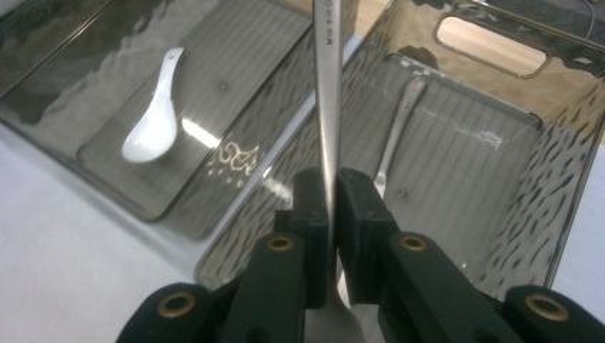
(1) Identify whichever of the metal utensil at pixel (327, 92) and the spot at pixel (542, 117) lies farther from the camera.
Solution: The spot at pixel (542, 117).
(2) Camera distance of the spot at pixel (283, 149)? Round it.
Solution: 7 inches.
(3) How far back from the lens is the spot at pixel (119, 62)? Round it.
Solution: 11 inches.
